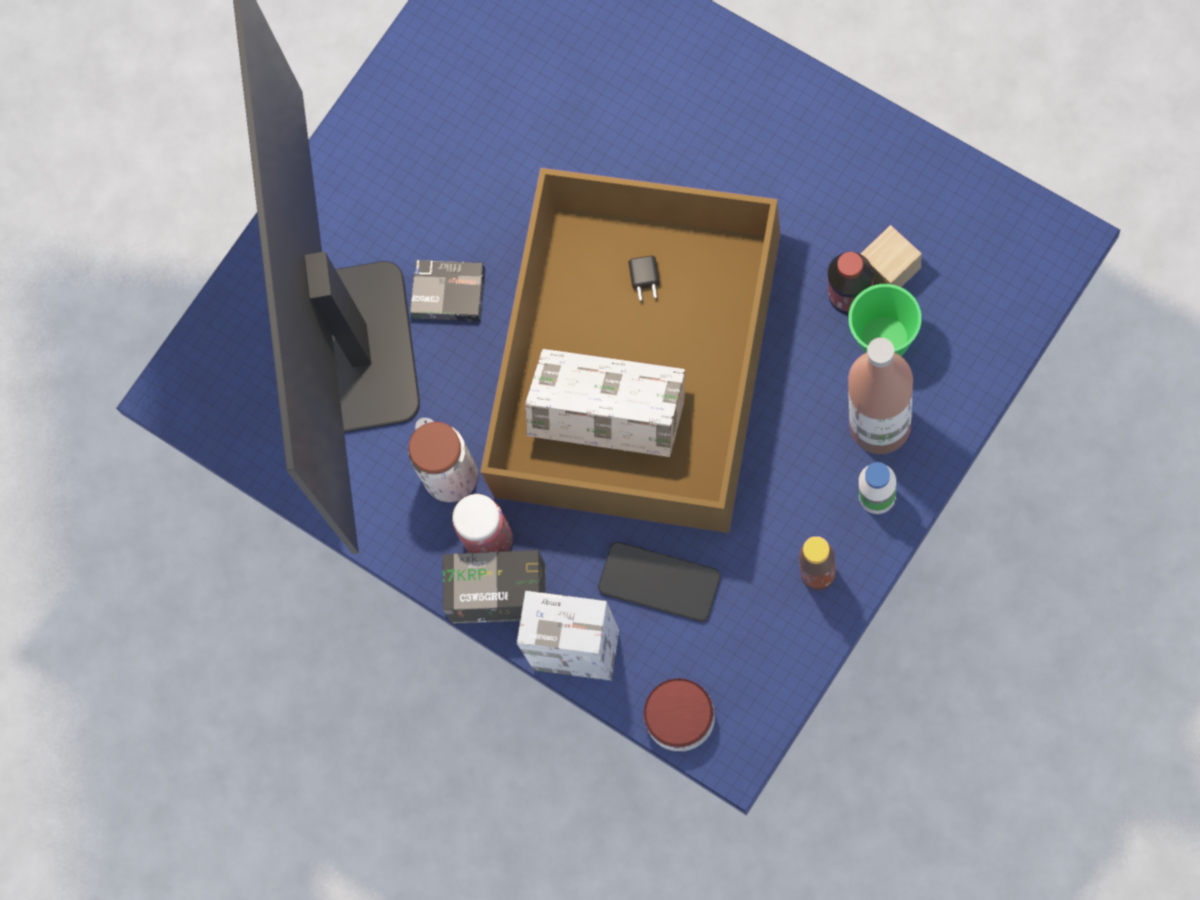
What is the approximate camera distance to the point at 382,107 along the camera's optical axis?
3.527 metres

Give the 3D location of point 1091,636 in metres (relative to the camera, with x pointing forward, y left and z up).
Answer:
(3.875, -0.712, -0.270)

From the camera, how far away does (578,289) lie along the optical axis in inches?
134.91

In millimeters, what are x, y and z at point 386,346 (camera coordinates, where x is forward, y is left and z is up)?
(3424, 273, 132)

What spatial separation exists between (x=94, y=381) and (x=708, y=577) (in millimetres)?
1266

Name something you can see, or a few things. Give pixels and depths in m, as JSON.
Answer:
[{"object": "monitor", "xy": [312, 311], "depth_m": 3.174}]

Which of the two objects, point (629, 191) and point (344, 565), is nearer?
point (629, 191)

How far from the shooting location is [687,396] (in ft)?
11.067

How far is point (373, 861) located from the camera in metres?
3.888

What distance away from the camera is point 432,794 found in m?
3.907

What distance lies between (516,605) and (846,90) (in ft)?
2.658

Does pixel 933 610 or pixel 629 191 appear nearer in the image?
pixel 629 191

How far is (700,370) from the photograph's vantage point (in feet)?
11.092

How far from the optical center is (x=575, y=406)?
3287mm

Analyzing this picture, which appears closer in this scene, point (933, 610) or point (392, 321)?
point (392, 321)

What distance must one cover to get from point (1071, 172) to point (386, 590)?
1217 mm

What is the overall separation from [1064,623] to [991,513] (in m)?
0.194

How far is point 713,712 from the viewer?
3.232 metres
